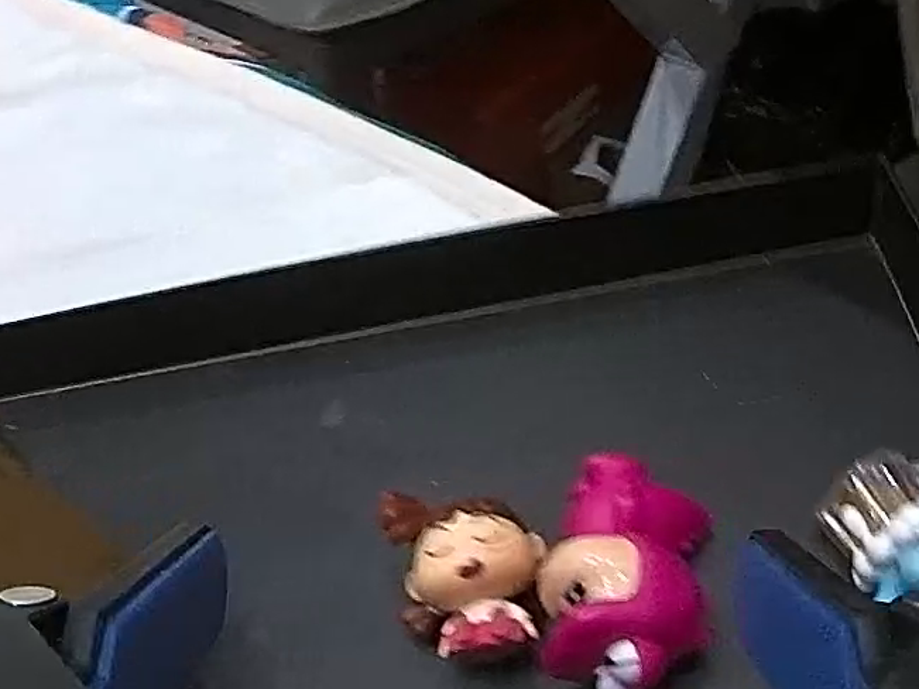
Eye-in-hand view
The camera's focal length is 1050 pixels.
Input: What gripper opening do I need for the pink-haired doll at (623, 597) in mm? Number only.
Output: 41
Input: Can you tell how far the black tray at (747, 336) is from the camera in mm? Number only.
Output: 316
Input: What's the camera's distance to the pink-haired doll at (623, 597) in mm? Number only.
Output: 233
